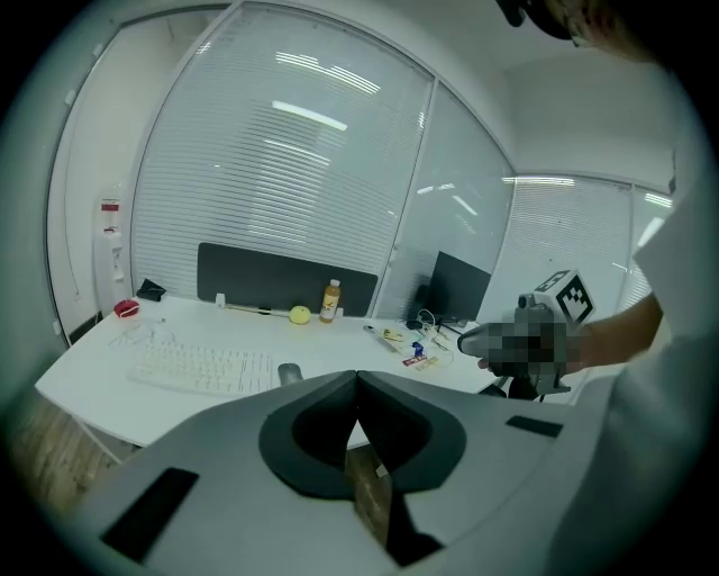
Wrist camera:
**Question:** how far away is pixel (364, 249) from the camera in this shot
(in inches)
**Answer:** 29.7 in

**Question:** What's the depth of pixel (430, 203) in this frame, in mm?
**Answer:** 811 mm

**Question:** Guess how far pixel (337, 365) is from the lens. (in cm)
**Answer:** 49.3 cm

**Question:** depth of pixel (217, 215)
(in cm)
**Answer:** 46.5 cm

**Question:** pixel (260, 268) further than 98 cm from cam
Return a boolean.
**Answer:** False

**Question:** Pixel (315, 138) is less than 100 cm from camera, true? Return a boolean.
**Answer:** True

